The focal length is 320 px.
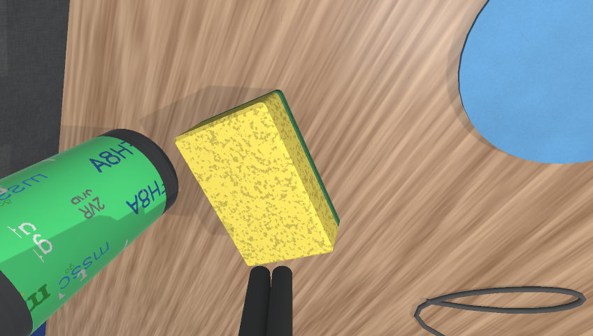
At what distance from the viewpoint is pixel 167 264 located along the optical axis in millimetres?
273

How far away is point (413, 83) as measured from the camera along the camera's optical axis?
15.9 cm

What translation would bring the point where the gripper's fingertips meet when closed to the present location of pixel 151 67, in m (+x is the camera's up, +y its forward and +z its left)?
(0.117, 0.035, 0.076)

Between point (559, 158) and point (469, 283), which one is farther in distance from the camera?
point (469, 283)

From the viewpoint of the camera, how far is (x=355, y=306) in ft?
0.779

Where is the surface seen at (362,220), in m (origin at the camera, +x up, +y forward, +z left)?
(-0.033, 0.203, -0.041)

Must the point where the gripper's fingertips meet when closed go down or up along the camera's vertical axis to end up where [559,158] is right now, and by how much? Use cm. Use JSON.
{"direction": "up", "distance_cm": 6.0}

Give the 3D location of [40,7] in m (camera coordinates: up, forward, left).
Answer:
(0.227, 0.453, 0.363)

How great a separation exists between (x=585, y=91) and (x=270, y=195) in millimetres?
152

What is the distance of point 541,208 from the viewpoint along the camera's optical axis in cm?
17.0

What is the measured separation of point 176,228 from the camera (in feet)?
0.823

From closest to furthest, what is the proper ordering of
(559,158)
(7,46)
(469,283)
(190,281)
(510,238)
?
(559,158)
(510,238)
(469,283)
(190,281)
(7,46)

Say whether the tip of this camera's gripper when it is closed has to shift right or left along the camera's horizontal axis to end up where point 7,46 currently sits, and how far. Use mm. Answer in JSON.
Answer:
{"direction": "left", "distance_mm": 386}

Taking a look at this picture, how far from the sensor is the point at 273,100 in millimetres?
163

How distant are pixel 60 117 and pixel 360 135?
63.9 cm

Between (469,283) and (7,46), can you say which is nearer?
(469,283)

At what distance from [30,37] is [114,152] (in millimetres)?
425

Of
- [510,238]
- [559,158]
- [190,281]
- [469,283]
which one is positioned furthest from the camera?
[190,281]

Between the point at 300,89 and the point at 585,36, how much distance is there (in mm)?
125

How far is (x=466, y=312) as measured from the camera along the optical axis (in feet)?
0.699

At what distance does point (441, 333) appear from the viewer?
227mm

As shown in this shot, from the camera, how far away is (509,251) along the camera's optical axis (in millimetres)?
186

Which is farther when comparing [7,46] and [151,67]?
[7,46]

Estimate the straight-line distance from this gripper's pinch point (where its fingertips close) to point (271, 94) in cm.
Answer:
9.5

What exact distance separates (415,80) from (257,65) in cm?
8.3

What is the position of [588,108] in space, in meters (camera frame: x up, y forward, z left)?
(0.026, 0.141, -0.129)

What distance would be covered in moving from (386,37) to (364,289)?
0.166 m
